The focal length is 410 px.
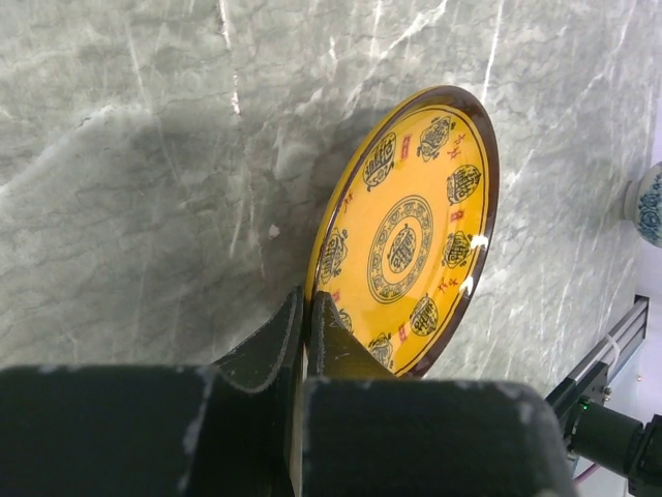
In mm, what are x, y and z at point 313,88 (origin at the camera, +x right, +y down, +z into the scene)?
(-7, -74, 185)

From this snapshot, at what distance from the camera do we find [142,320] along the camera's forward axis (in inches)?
6.05

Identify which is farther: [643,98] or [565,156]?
[643,98]

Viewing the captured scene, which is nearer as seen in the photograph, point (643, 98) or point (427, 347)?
point (427, 347)

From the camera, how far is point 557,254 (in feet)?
1.269

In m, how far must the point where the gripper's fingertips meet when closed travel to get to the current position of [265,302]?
0.045

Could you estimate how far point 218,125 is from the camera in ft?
0.525

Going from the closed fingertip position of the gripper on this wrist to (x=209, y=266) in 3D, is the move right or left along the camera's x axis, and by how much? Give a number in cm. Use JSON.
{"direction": "left", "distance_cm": 4.4}

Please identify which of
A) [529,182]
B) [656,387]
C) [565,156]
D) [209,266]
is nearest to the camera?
[209,266]

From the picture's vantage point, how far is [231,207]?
169 millimetres

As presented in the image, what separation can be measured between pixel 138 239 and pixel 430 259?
0.486 feet

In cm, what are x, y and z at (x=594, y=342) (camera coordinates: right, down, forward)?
(33.4, 11.5, 50.6)

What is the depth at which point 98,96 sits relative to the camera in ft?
0.436

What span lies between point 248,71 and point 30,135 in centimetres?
8.1

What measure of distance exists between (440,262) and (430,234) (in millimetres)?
24

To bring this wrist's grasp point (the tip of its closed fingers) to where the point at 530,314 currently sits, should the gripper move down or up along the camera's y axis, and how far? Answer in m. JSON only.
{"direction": "down", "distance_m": 0.040}

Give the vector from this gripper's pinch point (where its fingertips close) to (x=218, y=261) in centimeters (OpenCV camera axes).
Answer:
(-4.0, -1.3, 2.0)

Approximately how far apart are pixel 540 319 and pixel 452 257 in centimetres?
21.0

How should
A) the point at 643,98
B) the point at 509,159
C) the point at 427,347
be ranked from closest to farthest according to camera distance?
the point at 427,347, the point at 509,159, the point at 643,98

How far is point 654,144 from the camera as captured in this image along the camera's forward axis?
53.4cm

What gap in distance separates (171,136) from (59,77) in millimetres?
37

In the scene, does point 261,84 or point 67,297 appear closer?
point 67,297

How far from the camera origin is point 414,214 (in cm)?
19.9

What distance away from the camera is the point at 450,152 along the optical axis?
20.0cm

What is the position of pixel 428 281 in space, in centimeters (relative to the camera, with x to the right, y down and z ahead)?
(5.6, 1.7, 22.9)

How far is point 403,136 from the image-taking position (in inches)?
6.73

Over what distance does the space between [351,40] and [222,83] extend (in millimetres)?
73
